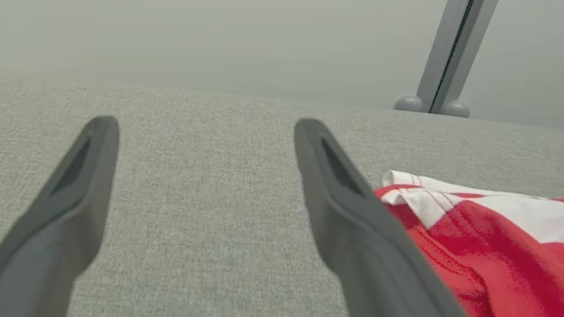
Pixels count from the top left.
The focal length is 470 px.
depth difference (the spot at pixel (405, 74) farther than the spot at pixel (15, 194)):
17.4 inches.
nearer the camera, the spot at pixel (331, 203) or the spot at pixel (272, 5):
The spot at pixel (331, 203).
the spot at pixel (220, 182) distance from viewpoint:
11.3 inches.
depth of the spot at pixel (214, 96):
15.3 inches.
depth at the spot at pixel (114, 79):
26.9 inches.
